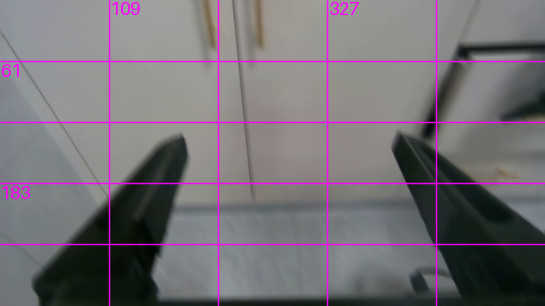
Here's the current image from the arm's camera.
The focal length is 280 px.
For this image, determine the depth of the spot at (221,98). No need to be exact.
about 0.55 m
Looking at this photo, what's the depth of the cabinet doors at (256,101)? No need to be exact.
about 0.56 m
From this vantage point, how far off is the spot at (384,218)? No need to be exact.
about 0.84 m
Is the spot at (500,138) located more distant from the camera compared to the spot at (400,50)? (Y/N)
Y
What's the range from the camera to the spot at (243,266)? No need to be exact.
about 0.74 m
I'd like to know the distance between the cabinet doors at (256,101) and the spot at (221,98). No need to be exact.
about 0.07 m
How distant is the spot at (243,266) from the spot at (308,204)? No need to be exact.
about 0.26 m
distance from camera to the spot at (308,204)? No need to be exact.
about 0.84 m
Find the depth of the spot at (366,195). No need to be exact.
about 0.77 m
